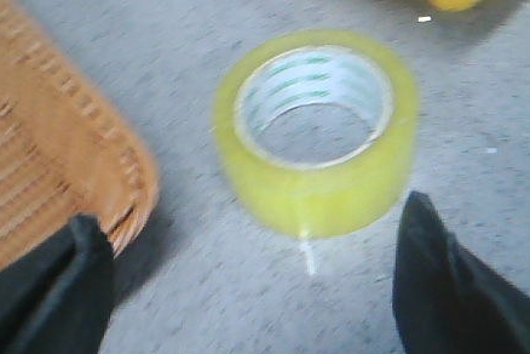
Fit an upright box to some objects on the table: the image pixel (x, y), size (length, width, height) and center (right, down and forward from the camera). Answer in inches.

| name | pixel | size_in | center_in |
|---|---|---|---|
| clear yellow tape roll | [346, 68] | [4.2, 4.1, 1.9] | [1.1, -0.9, 13.0] |

